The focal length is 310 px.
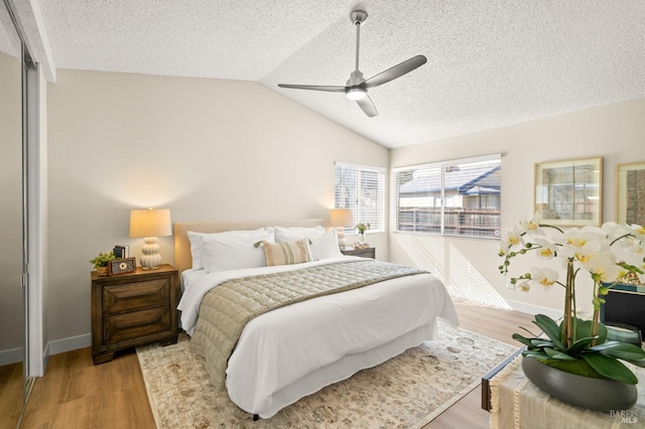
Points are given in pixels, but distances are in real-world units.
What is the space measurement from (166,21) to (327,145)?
2823 mm

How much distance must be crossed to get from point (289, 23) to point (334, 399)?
9.81ft

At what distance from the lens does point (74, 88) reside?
298 centimetres

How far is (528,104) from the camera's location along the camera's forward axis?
355 cm

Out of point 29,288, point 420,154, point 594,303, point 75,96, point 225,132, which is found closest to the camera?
point 594,303

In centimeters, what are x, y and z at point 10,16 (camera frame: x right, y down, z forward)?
(-184, -117, 185)

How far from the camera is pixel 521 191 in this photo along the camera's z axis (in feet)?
13.2

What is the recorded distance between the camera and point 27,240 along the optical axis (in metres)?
2.36

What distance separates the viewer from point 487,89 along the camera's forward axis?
134 inches

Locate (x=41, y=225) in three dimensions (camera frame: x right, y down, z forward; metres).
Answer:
(-2.21, 0.08, 2.47)

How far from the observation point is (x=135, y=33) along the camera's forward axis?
2.54m

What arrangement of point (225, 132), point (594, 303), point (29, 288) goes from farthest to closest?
1. point (225, 132)
2. point (29, 288)
3. point (594, 303)

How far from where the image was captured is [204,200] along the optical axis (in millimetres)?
3758

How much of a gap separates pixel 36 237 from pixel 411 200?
4831 millimetres

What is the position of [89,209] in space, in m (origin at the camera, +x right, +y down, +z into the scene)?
(-2.28, -0.04, 3.07)

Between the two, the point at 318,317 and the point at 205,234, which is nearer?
the point at 318,317

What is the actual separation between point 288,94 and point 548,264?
3907mm

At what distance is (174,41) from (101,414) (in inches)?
114

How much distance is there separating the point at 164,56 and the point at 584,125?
14.7ft

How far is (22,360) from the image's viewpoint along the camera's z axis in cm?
207

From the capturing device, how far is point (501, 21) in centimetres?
249

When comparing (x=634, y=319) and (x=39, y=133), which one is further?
(x=39, y=133)

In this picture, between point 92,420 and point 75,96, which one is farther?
point 75,96
